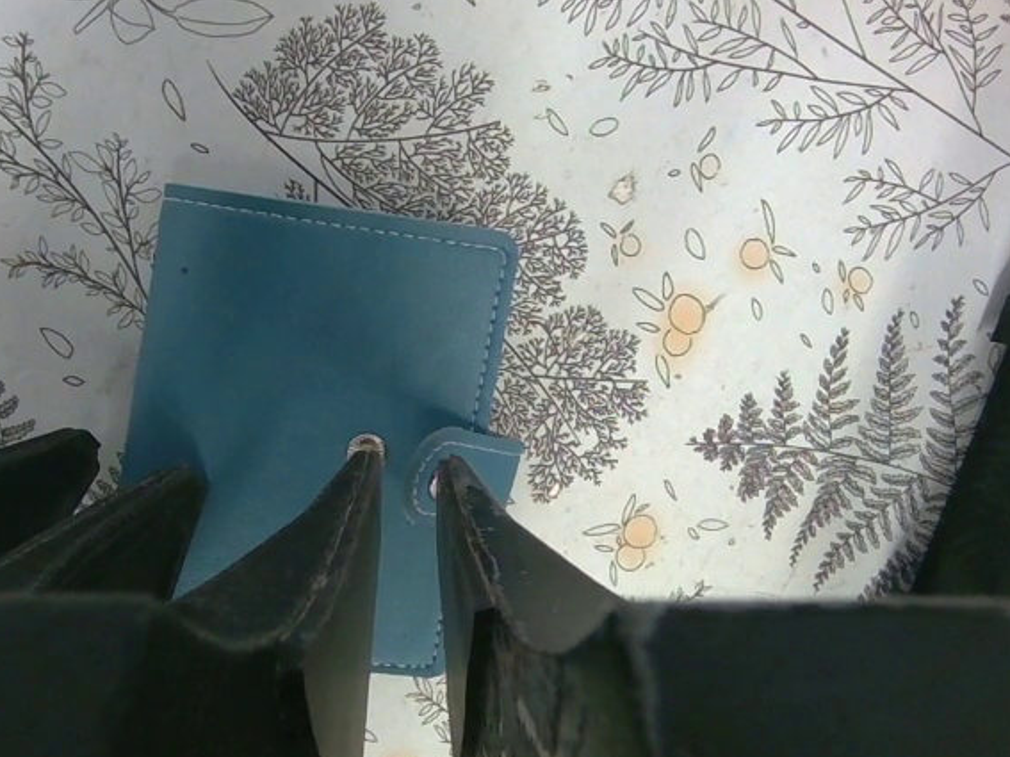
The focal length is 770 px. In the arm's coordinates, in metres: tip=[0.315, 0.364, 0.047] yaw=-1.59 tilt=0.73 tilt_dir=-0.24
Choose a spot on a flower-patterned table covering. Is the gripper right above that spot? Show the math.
Flower-patterned table covering: at (784, 138)
Going straight down, the gripper lands at: (390, 447)
Gap right in the image ≈ 0.106 m
Gap up in the image ≈ 0.071 m
Image right, in the arm's axes = (cos(yaw), sin(yaw)) = (cos(-1.59), sin(-1.59)) = (-0.019, -1.000)
Image up, in the arm's axes = (-sin(yaw), cos(yaw)) = (1.000, -0.019)
Move = gap right · image right + gap up · image up = 0.106 · (-0.019, -1.000) + 0.071 · (1.000, -0.019) = (0.069, -0.107) m
New position = tip + move = (0.315, 0.364) + (0.069, -0.107) = (0.384, 0.257) m
Length of the move = √(0.069² + (-0.107)²) = 0.127 m
Lined up (within 0.02 m)? 0.127 ≥ 0.02, so no
